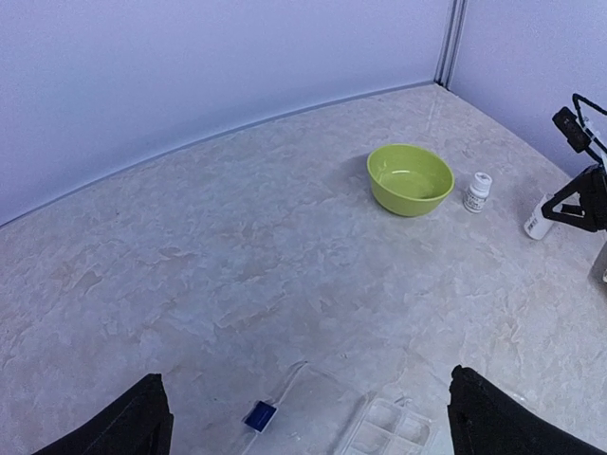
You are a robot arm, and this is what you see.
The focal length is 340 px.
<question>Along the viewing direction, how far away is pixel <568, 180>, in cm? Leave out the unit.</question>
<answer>48.3</answer>
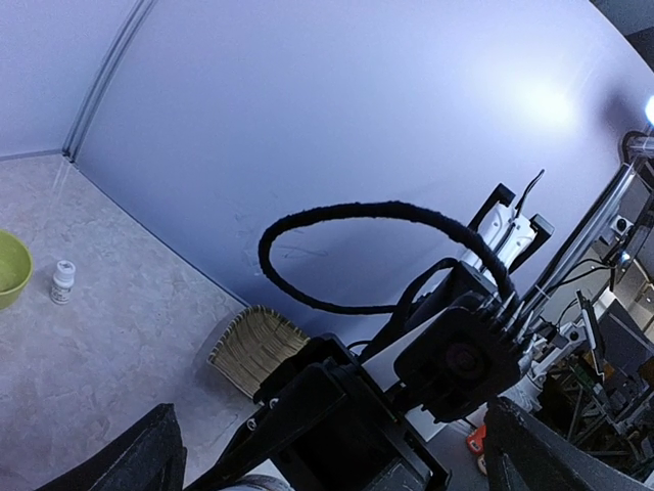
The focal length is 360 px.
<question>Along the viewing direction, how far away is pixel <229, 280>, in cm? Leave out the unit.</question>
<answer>73.7</answer>
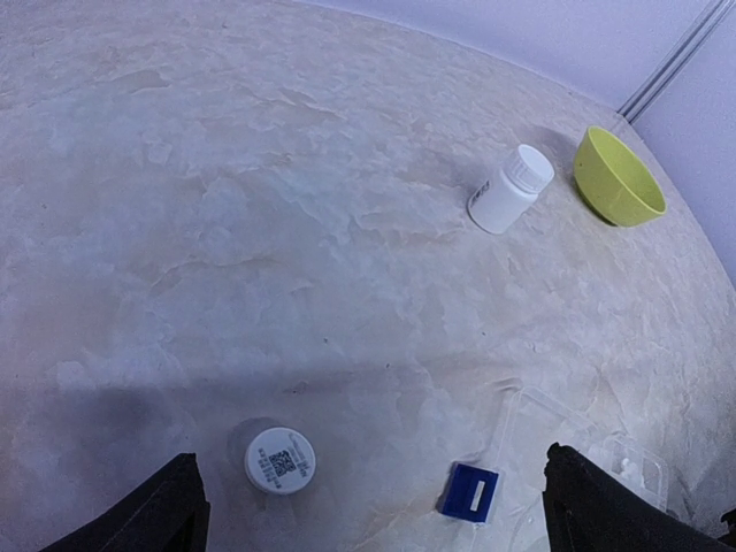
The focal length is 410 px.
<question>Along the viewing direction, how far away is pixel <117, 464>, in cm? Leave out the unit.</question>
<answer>11.9</answer>
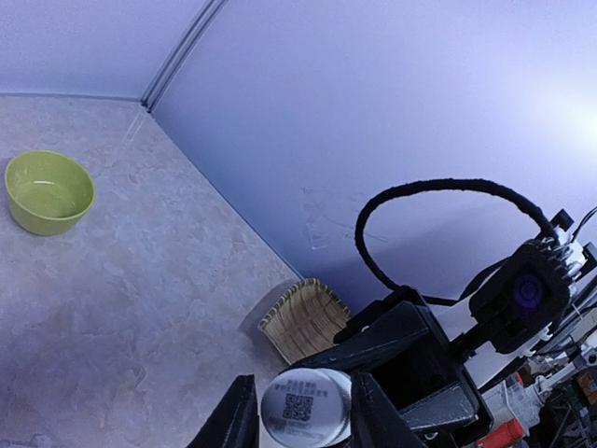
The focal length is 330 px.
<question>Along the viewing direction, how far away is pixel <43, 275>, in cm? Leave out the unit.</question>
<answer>26.4</answer>
